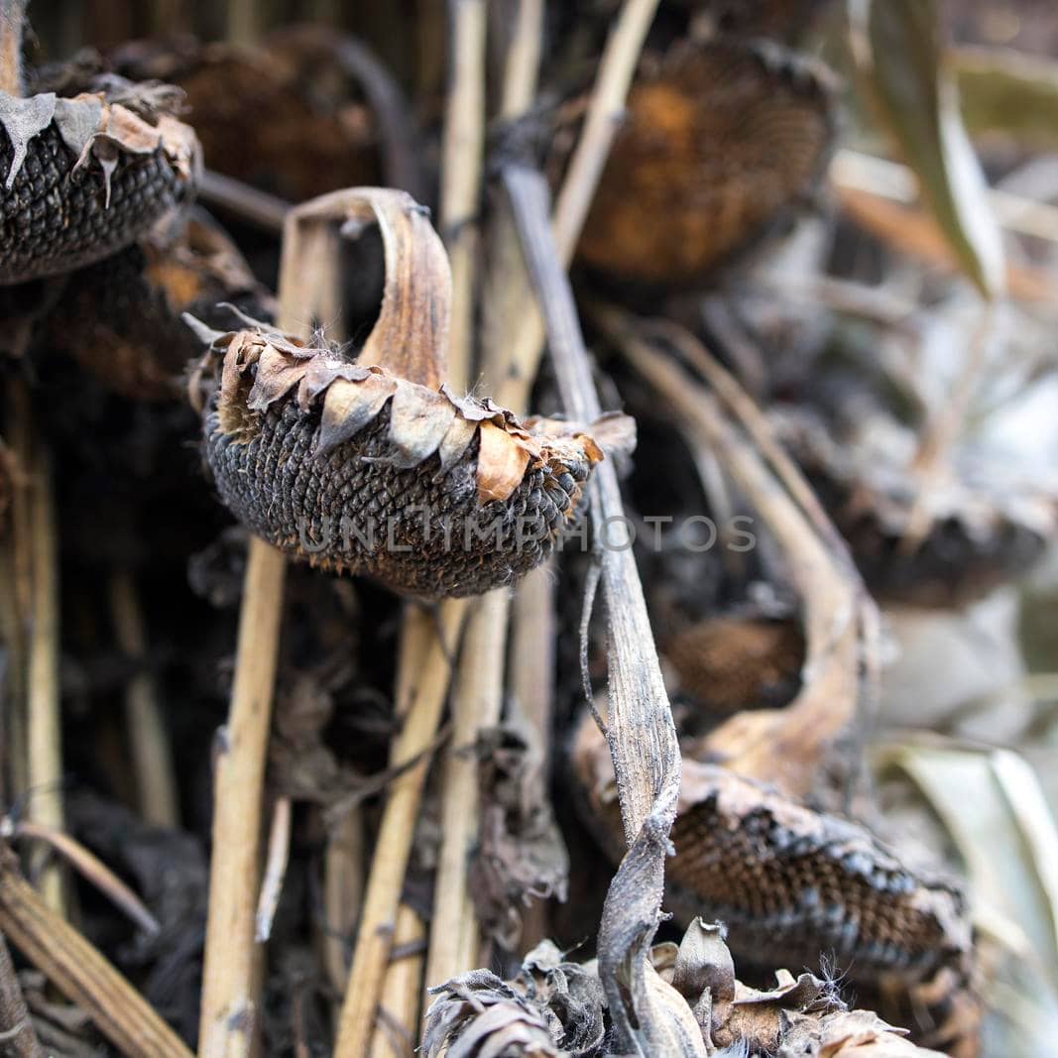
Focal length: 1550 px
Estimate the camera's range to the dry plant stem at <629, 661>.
53.0 cm.
